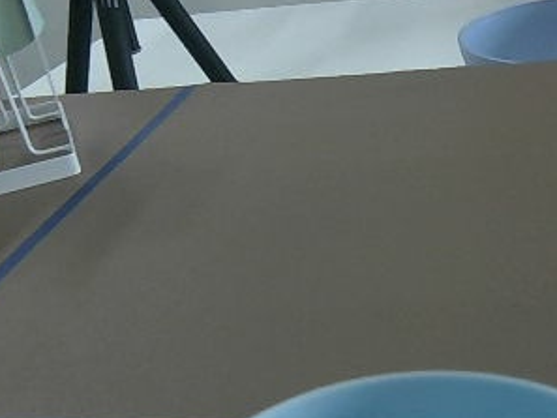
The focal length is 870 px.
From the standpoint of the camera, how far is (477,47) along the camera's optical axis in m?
0.717

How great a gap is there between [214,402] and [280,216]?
0.151 meters

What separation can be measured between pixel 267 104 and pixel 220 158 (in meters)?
0.097

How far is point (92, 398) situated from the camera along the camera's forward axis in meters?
0.343

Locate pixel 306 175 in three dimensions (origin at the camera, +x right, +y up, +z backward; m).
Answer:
(0.016, 0.019, -0.502)

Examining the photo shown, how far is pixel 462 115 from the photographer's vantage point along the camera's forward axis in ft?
1.780

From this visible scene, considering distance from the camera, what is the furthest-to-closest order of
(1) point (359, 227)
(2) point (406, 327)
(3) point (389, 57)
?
(3) point (389, 57)
(1) point (359, 227)
(2) point (406, 327)

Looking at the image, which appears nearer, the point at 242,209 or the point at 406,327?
the point at 406,327

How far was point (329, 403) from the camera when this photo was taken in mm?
168

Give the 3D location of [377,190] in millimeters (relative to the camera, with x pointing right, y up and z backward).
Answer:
(53, 10, -468)

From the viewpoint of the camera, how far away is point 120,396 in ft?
1.119

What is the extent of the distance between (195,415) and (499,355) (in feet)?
0.377

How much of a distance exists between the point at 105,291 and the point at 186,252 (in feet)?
0.149

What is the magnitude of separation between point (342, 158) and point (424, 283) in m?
0.155

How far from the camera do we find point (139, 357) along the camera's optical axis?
36.3 cm

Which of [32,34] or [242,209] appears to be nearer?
[242,209]

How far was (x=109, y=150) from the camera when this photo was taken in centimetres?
59.3

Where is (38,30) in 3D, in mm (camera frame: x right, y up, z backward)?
(-156, 116, -597)

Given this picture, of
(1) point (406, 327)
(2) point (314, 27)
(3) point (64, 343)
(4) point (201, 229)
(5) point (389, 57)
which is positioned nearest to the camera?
(1) point (406, 327)

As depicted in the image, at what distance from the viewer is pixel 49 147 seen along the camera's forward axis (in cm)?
59.7

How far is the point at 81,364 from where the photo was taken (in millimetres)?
365

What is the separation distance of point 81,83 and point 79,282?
49.7cm
